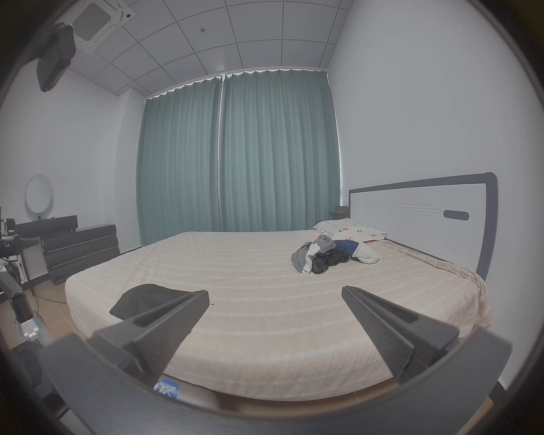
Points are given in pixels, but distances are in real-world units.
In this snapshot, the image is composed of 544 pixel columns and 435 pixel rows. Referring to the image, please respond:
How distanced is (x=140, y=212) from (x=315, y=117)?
10.509 feet

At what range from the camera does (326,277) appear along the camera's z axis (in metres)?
0.591

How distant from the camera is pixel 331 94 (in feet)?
5.698

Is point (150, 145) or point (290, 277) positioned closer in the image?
point (290, 277)

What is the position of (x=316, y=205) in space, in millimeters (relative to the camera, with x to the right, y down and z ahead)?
(618, -176, 1968)

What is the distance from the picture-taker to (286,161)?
1.892 m

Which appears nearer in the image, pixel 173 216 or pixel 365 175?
pixel 365 175

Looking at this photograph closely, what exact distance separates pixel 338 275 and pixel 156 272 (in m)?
0.887

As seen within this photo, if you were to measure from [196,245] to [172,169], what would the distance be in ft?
5.071

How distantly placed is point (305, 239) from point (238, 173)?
4.158ft

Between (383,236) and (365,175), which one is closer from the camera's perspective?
(383,236)

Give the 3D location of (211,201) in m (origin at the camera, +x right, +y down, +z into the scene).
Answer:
(-0.842, -0.231, 1.971)

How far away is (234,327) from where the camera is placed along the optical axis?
1.111 ft

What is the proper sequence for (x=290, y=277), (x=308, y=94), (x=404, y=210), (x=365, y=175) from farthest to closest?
(x=308, y=94) > (x=365, y=175) > (x=404, y=210) > (x=290, y=277)

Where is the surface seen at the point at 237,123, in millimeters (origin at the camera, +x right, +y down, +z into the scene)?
(-491, -1343, 1843)

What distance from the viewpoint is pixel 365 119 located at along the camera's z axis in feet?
3.691

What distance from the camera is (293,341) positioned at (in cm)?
28.9

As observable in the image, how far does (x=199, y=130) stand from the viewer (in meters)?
1.859

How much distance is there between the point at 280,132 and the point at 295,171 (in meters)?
0.592

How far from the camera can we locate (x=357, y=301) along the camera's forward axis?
70 millimetres

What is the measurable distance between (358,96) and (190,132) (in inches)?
89.32

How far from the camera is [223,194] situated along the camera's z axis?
196.7 centimetres

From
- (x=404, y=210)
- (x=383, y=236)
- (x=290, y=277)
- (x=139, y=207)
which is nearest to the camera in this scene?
(x=290, y=277)
